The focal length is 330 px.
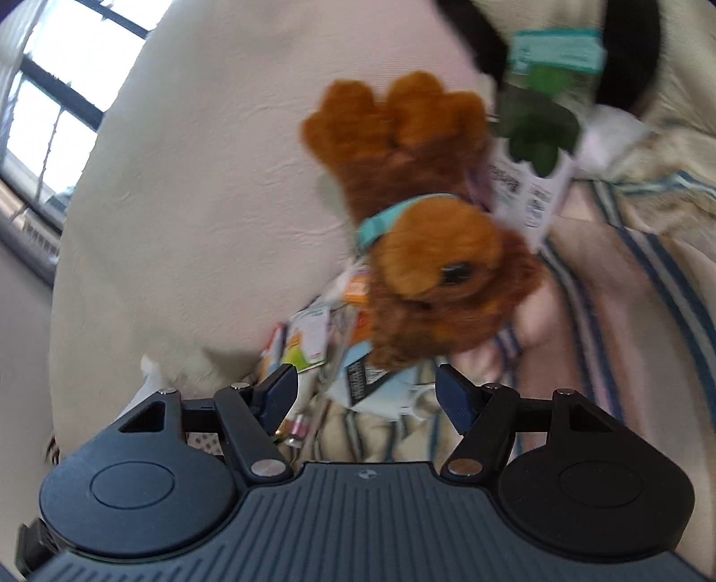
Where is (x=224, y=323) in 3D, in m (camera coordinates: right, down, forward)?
(-0.239, 0.042, 0.526)

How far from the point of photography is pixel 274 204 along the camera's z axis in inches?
16.16

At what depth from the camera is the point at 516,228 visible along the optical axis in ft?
0.719

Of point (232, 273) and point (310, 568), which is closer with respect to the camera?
point (310, 568)

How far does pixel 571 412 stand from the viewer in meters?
0.076

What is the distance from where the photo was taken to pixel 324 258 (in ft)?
1.479

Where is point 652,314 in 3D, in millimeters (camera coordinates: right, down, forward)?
(151, 9, 131)

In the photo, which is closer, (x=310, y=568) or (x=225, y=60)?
(x=310, y=568)

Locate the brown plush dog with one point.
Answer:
(425, 250)

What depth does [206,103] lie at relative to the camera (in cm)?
34.8

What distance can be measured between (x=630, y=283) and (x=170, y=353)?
71.0 centimetres

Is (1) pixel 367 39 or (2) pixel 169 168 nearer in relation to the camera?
(1) pixel 367 39

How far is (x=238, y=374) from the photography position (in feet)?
1.975

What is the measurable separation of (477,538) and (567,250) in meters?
0.201

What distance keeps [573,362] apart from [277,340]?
17.01 inches

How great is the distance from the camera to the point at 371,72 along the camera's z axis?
0.321m

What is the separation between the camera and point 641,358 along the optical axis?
12.9 centimetres
